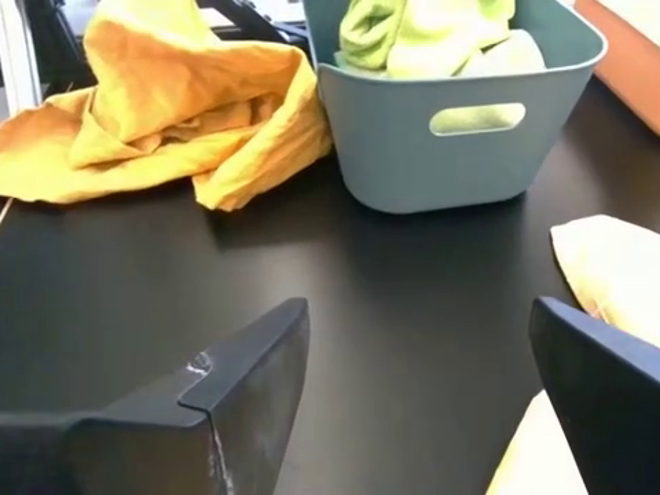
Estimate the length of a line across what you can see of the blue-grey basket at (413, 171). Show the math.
Actual span ≈ 15.8 cm
Opposite edges: (326, 106), (572, 106)
Apparent span = 572 − 326 = 246 px
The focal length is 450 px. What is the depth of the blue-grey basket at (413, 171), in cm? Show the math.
Distance = focal length × actual span / apparent span = 450 × 15.8 / 246 = 28.9 cm
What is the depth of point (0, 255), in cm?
31.0
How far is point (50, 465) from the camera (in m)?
0.035
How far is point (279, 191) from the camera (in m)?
0.363
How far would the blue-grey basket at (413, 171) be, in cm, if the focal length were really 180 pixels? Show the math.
Distance = focal length × actual span / apparent span = 180 × 15.8 / 246 = 11.6 cm
